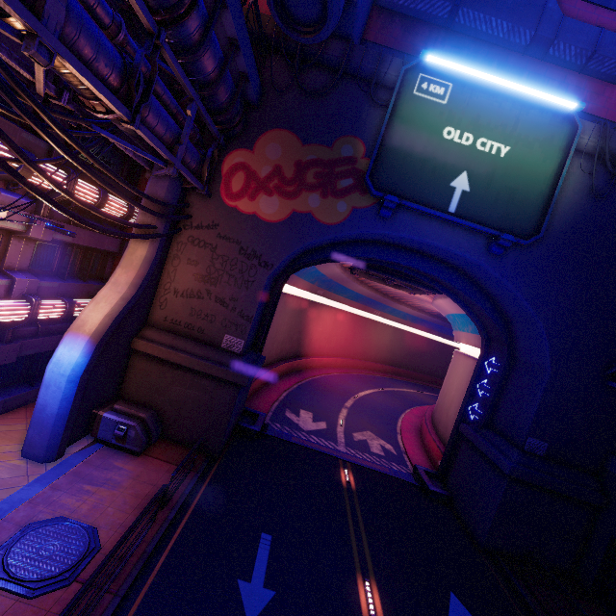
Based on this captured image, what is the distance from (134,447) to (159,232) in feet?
27.5

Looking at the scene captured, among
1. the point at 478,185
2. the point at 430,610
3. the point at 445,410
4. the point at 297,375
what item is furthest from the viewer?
the point at 297,375

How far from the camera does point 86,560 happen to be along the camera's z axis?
768cm

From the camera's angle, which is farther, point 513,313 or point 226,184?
point 513,313

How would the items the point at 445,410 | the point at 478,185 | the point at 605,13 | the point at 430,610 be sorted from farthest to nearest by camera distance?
the point at 445,410 > the point at 605,13 > the point at 478,185 > the point at 430,610

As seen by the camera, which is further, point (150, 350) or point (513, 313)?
point (513, 313)

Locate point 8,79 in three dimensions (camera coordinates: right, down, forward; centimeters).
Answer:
(-547, -417, 562)

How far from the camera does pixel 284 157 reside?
13.5 metres

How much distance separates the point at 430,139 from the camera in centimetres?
1274

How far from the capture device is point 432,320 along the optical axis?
50094 millimetres

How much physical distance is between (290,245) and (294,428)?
1183cm

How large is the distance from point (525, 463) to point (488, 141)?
45.4ft

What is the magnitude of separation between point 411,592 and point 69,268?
18.2 meters

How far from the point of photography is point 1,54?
629cm

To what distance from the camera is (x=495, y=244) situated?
13086 millimetres

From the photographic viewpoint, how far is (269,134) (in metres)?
13.5

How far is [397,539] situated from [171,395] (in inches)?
441

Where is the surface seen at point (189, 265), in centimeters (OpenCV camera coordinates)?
(-531, -191, 1377)

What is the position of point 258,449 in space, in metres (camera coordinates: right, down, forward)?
(-2.52, 7.21, 15.64)

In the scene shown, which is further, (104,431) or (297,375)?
(297,375)

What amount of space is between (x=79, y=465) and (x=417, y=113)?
725 inches

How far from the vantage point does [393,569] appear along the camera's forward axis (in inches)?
431

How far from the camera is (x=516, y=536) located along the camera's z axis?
13.5 m
